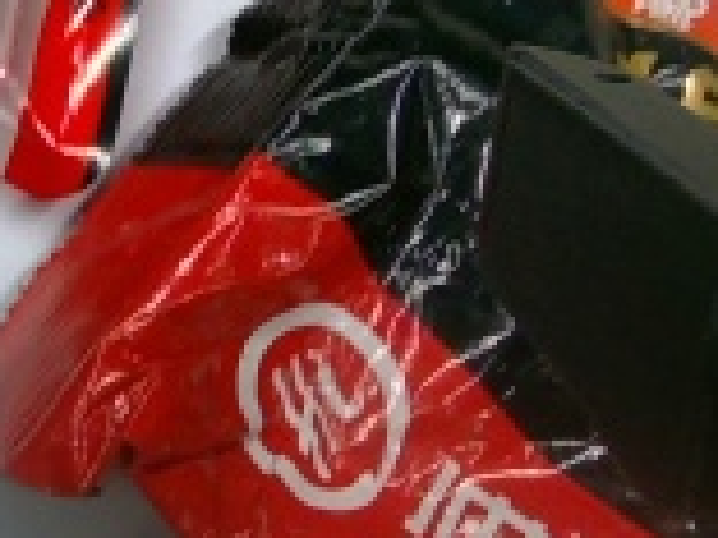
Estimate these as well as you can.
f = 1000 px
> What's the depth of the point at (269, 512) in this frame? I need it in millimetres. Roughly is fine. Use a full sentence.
In camera coordinates, the point at (269, 512) has a depth of 122 mm.
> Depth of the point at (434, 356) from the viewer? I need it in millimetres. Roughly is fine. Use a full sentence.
The distance from the camera to the point at (434, 356) is 140 mm.
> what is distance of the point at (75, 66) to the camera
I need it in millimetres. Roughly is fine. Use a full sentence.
Looking through the camera, the point at (75, 66) is about 146 mm away.
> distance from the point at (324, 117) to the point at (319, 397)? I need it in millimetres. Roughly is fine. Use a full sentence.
The point at (319, 397) lies at a distance from the point at (324, 117) of about 37 mm.
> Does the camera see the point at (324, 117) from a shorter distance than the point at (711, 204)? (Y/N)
N
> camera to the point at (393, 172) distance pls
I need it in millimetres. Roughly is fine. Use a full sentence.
The distance between the lens and the point at (393, 172) is 141 mm.
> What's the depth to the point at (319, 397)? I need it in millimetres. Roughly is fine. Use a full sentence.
The estimated depth of the point at (319, 397) from the camera is 130 mm.
